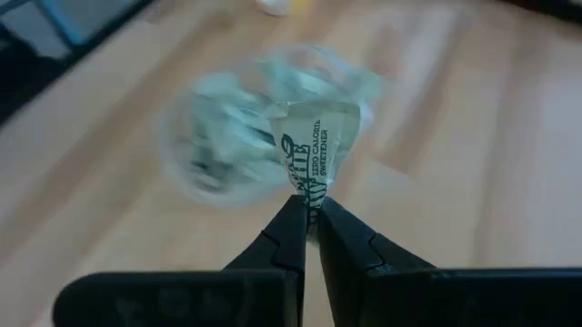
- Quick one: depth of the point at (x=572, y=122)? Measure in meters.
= 0.26
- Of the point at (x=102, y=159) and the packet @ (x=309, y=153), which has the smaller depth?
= packet @ (x=309, y=153)
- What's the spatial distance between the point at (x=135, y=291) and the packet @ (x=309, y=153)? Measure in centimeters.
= 7
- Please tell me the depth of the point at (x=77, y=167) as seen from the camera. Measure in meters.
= 0.23
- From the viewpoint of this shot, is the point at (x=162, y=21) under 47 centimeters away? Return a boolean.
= true
